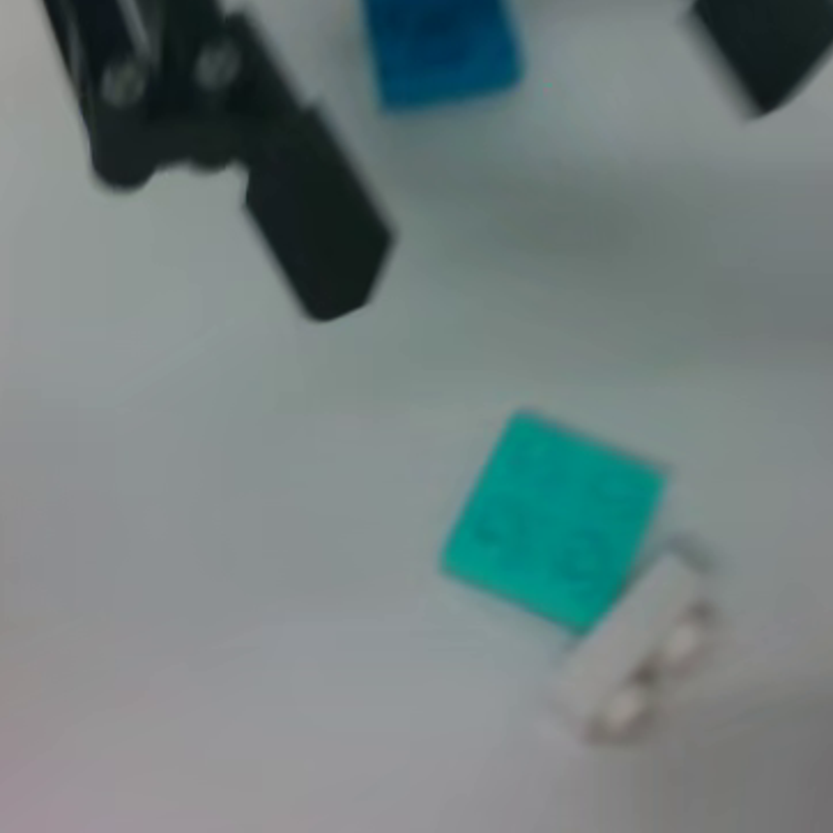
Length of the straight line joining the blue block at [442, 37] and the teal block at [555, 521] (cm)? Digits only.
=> 10.7
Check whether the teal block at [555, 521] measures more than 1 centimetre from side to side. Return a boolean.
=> True
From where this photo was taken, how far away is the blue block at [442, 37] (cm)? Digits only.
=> 29.5
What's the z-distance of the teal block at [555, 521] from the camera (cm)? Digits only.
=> 24.8
